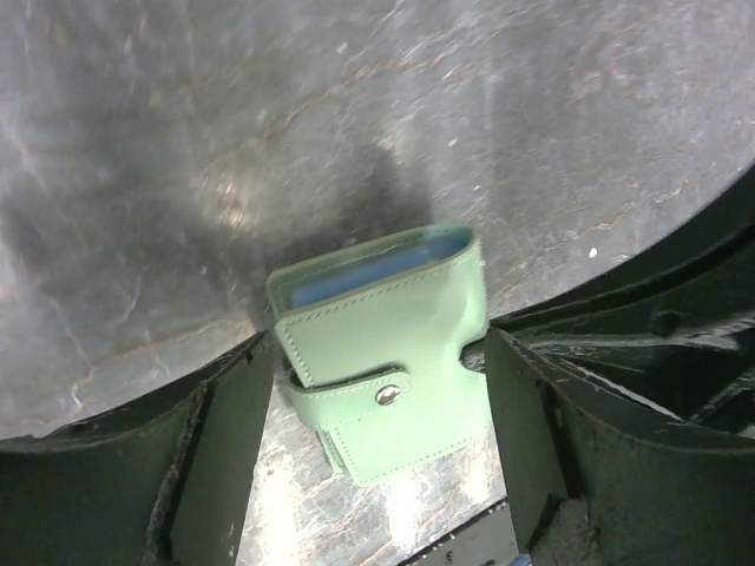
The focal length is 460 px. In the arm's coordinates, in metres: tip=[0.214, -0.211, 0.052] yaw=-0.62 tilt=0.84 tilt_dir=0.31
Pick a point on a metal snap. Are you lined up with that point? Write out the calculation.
Metal snap: at (386, 395)
Where the gripper would land, going straight down: (358, 334)
Error right in the picture ≈ 0.015 m
Error up in the picture ≈ -0.030 m
Picture right, in the arm's axes = (cos(yaw), sin(yaw)) = (cos(-0.62), sin(-0.62)) = (0.814, -0.581)
Picture up, in the arm's axes = (-sin(yaw), cos(yaw)) = (0.581, 0.814)
Move = error right × picture right + error up × picture up = 0.015 × (0.814, -0.581) + (-0.030) × (0.581, 0.814) = (-0.005, -0.033) m
Target = tip + move = (0.214, -0.211) + (-0.005, -0.033) = (0.209, -0.244) m
Length of the move = √((-0.005)² + (-0.033)²) = 0.033 m
Lined up (within 0.02 m)? 0.033 ≥ 0.02, so no
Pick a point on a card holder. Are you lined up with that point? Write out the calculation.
Card holder: at (379, 317)
Where the gripper would land, going straight down: (358, 334)
Error right in the picture ≈ 0.007 m
Error up in the picture ≈ 0.006 m
Picture right, in the arm's axes = (cos(yaw), sin(yaw)) = (cos(-0.62), sin(-0.62)) = (0.814, -0.581)
Picture up, in the arm's axes = (-sin(yaw), cos(yaw)) = (0.581, 0.814)
Move = error right × picture right + error up × picture up = 0.007 × (0.814, -0.581) + 0.006 × (0.581, 0.814) = (0.009, 0.001) m
Target = tip + move = (0.214, -0.211) + (0.009, 0.001) = (0.223, -0.210) m
Length of the move = √(0.009² + 0.001²) = 0.009 m
Lined up (within 0.02 m)? 0.009 < 0.02, so yes
